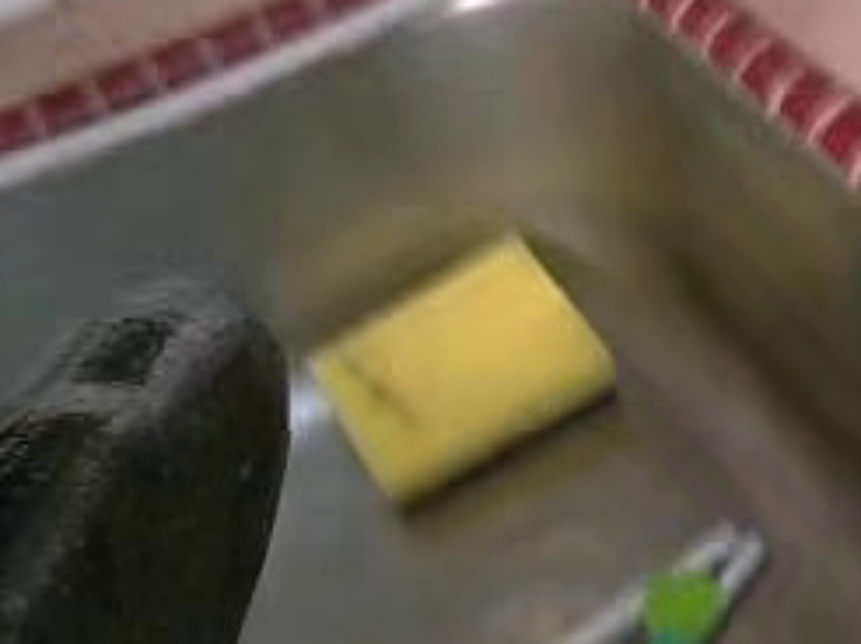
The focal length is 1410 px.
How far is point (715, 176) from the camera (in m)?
0.433
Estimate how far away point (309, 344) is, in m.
0.515
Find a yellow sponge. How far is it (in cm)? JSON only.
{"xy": [470, 365], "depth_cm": 49.8}
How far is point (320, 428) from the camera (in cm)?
51.7
